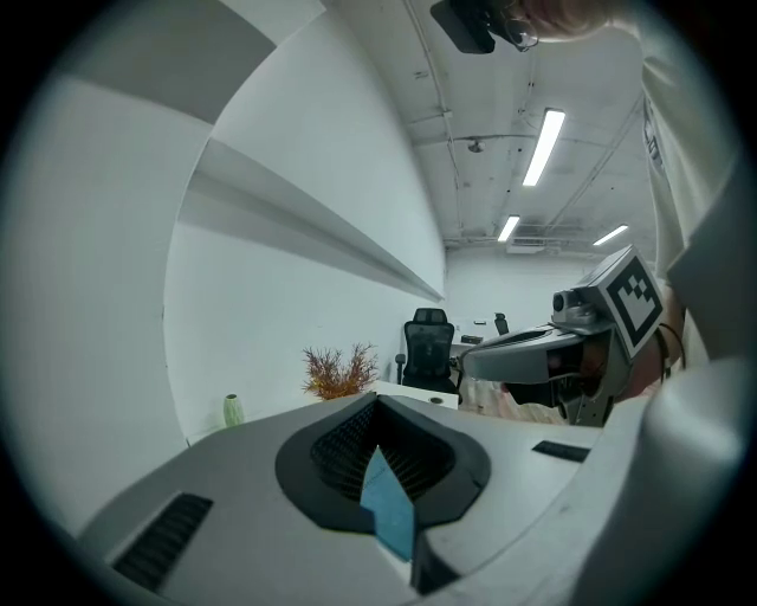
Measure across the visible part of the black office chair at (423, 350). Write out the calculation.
Physical size ≈ 42.3 cm
Edges: (407, 350), (450, 350)
Apparent size = 450 - 407 = 43 px
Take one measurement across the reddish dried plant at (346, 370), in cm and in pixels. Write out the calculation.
Physical size ≈ 20.9 cm
Edges: (306, 375), (377, 368)
Apparent size = sqrt((377 - 306)^2 + (375 - 368)^2) = 71 px
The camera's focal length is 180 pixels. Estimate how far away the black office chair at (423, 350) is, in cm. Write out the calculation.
Distance = focal length * physical size / apparent size = 180 * 42.3 / 43 = 177.1 cm
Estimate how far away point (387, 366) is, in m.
1.487
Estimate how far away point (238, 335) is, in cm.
43.3
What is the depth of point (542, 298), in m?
3.769
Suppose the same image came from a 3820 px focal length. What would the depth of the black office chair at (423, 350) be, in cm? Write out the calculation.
Distance = focal length * physical size / apparent size = 3820 * 42.3 / 43 = 3757.8 cm
